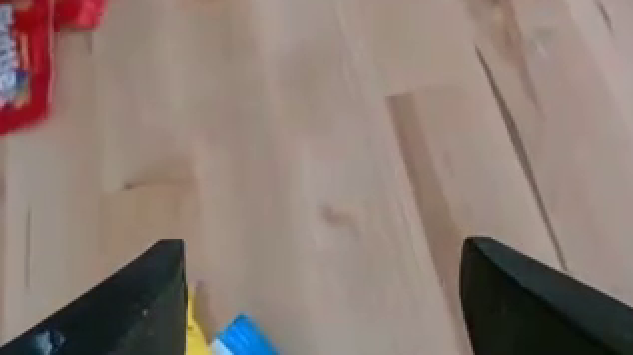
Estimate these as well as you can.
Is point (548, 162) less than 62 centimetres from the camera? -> yes
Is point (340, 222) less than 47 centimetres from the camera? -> yes
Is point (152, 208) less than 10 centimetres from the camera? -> no
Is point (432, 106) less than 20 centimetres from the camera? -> no
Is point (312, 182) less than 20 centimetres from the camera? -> no
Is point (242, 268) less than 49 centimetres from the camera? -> yes
